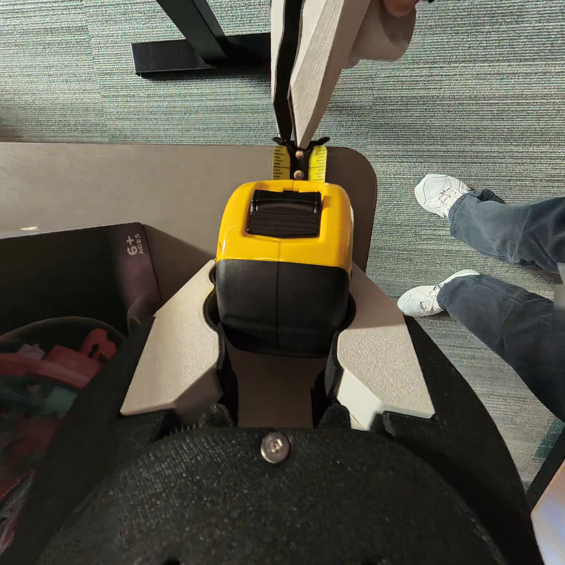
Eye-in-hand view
Depth reading at point (444,274)?
[A] 86.9 cm
[B] 56.5 cm
[C] 133.7 cm
[A] 86.9 cm
How far is point (239,291) away from point (444,274)?
[A] 99.4 cm
[B] 51.0 cm
[A] 99.4 cm
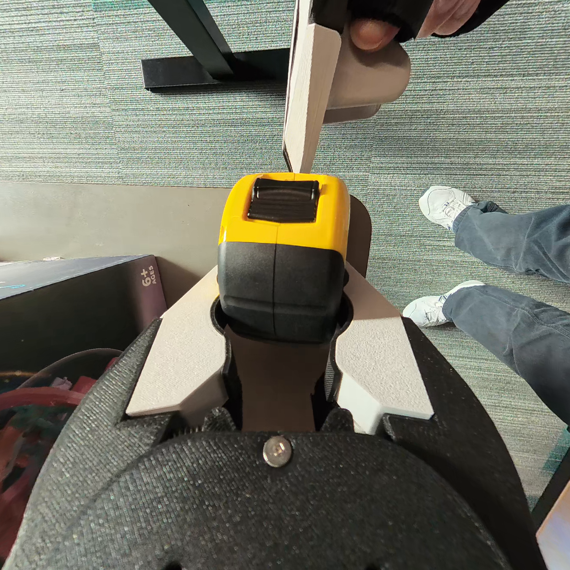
Depth reading at point (92,362)?
[A] 12.8 cm
[B] 8.3 cm
[C] 5.4 cm
[A] 12.8 cm
How far is point (45,326) away from point (92,362)?
[A] 3.2 cm
[B] 5.8 cm
[A] 3.2 cm
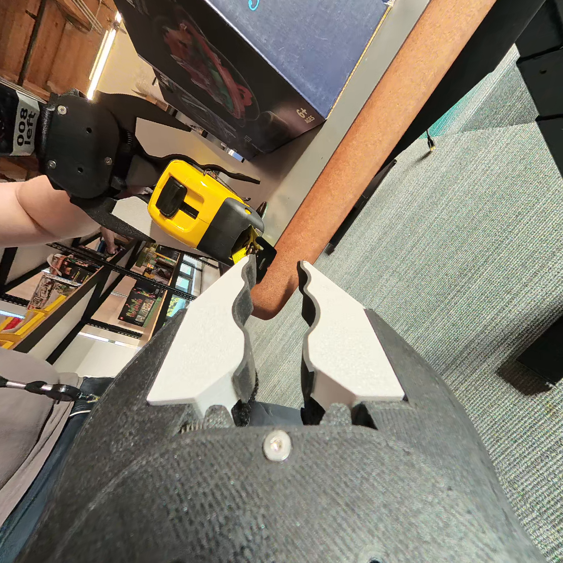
Depth reading at point (27,7)?
[A] 28.9 cm
[B] 61.9 cm
[C] 132.6 cm
[D] 284.2 cm
[D] 284.2 cm
How far is point (251,142) away from point (330,228)?
[A] 7.6 cm
[B] 21.3 cm
[C] 12.7 cm
[B] 21.3 cm
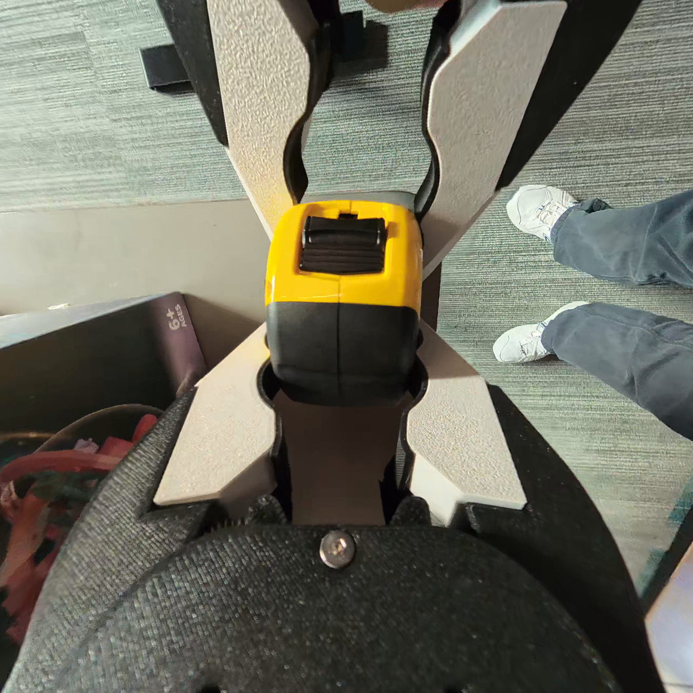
Depth reading at point (2,571)?
[A] 9.0 cm
[B] 1.9 cm
[C] 4.1 cm
[A] 9.0 cm
How far is point (0,290) away from point (235,225)?
[A] 33.5 cm
[B] 17.1 cm
[B] 17.1 cm
